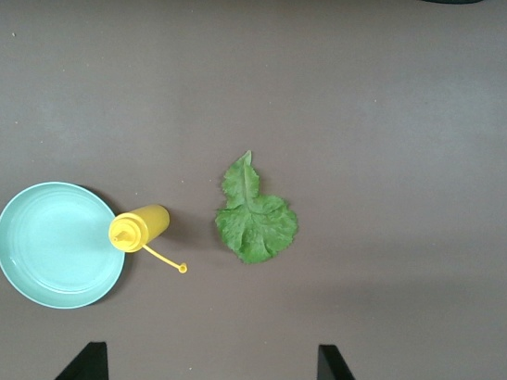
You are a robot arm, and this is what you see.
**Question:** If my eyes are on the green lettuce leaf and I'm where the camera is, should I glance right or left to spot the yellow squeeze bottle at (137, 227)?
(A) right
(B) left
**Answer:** B

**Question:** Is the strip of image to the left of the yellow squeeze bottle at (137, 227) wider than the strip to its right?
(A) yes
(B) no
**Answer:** B

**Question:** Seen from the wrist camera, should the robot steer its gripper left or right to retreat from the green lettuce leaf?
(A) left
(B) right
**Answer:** A

